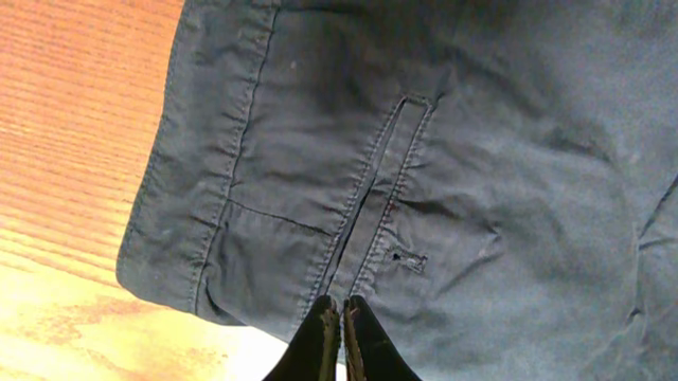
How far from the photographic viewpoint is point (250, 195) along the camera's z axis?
0.537ft

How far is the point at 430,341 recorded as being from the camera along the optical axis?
0.17 metres

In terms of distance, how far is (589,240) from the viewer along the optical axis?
163 mm

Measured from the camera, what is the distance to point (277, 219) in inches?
6.48

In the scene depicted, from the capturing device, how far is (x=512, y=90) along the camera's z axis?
0.15 m

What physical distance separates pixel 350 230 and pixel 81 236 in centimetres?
14.2

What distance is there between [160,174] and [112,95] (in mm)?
41

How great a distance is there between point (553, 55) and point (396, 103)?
70mm

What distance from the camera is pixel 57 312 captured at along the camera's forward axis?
192mm

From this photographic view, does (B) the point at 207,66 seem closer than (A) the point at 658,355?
Yes

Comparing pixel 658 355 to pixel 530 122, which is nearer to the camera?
pixel 530 122

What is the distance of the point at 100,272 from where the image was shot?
0.18m

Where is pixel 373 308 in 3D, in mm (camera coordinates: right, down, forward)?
(15, 57, 168)

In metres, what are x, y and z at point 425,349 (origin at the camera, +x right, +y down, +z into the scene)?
(0.042, 0.080, 0.173)

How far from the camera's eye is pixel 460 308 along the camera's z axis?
6.60 inches

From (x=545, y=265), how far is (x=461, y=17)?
12.1 cm

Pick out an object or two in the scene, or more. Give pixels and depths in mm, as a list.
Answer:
- stitched pocket slit [377,201]: 161 mm
- navy fabric [509,138]: 154 mm
